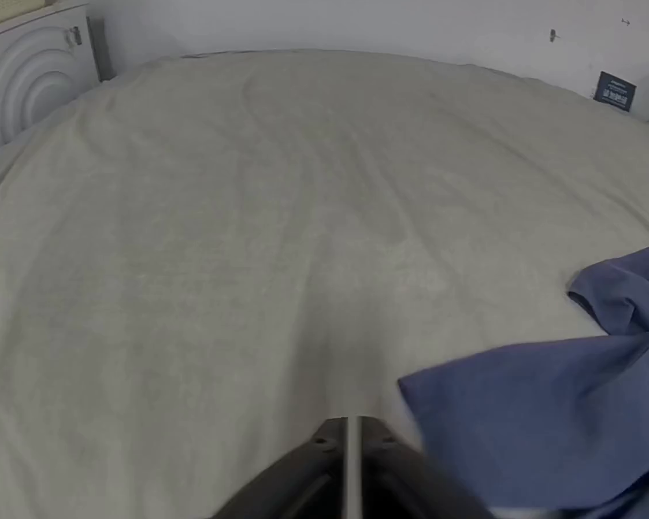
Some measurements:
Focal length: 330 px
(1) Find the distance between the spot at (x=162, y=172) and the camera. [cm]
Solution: Around 31.5cm
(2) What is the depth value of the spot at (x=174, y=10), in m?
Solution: Around 0.870m
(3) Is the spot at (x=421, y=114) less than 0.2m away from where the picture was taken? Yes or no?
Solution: No
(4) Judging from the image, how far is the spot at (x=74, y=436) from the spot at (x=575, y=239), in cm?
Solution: Around 39.8cm
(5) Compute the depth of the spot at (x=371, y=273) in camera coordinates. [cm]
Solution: Around 21.2cm
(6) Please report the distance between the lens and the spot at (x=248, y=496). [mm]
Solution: Around 61mm
